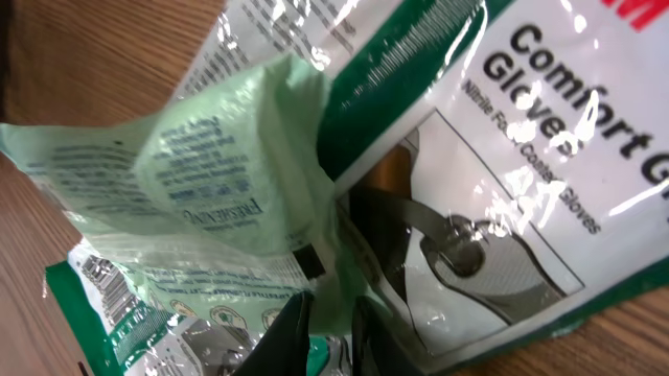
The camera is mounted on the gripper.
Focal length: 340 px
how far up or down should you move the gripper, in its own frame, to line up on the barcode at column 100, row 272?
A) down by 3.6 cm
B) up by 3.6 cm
A)
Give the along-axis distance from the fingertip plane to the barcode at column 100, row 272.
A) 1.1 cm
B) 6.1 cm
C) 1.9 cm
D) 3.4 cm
B)
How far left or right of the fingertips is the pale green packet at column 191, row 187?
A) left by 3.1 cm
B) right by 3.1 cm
A)
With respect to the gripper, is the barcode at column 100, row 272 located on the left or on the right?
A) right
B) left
B)
